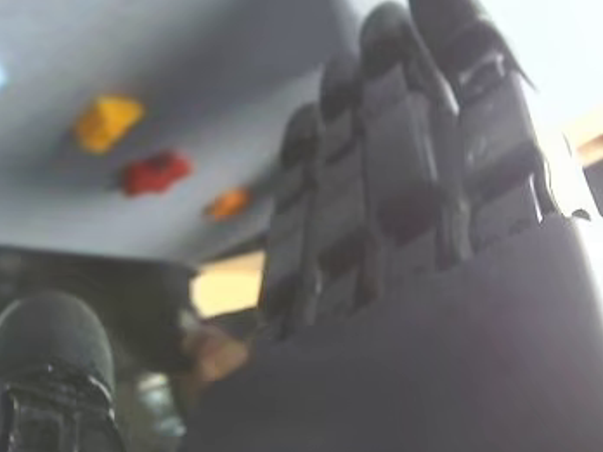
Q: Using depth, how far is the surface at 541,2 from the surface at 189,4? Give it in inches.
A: About 7.2 in, straight-line.
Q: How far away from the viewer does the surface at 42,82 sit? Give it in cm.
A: Approximately 32.6 cm.
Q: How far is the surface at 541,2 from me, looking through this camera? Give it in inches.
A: Approximately 10.3 in.
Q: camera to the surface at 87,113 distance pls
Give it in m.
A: It's 0.373 m away.
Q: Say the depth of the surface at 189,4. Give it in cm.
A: Roughly 31.7 cm from the viewpoint.
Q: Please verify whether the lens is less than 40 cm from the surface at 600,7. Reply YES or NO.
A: YES
